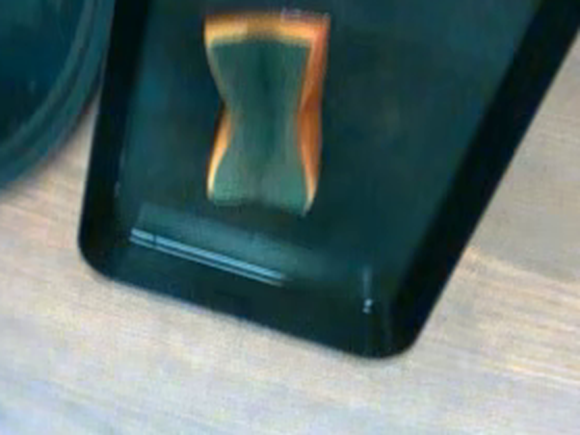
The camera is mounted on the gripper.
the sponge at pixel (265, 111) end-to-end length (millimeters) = 97
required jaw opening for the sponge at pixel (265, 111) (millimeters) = 49
